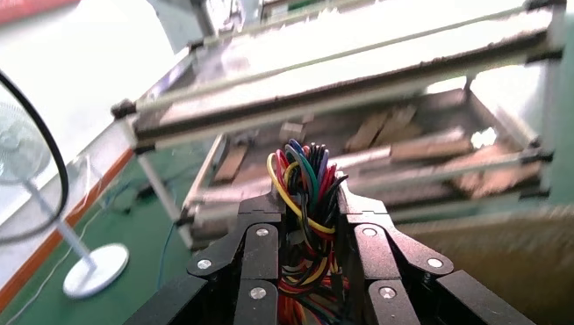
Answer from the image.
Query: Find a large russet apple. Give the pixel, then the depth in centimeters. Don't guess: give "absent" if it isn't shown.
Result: absent
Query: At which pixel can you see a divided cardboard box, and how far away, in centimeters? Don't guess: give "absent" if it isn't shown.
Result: absent
